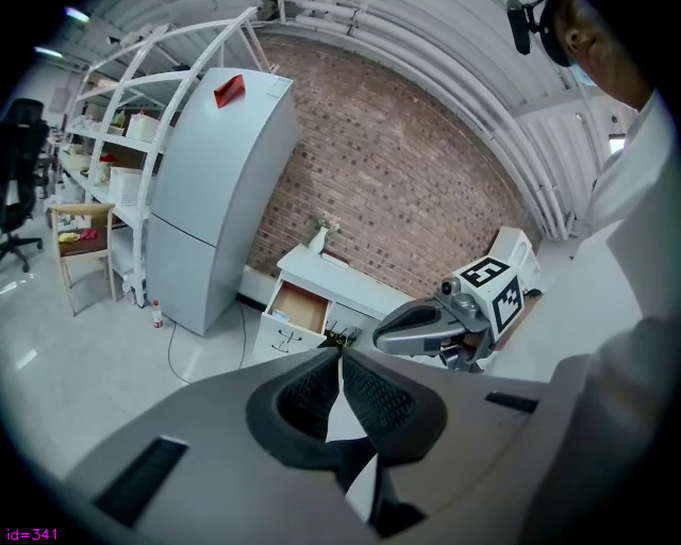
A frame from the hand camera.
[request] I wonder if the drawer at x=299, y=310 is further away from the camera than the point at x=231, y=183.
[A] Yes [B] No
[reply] A
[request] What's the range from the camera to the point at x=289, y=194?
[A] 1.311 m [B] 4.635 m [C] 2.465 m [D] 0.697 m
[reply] A
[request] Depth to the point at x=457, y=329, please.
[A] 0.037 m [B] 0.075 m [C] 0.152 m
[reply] C
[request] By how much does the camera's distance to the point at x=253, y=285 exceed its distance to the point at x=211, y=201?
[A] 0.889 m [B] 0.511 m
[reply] A
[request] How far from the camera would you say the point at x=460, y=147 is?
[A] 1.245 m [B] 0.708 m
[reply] A
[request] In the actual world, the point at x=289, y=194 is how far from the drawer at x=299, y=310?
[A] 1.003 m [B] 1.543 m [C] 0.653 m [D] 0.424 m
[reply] A
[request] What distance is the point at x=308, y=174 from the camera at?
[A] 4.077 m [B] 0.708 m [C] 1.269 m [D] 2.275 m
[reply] C
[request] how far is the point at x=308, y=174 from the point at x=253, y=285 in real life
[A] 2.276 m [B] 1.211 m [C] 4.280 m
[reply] B
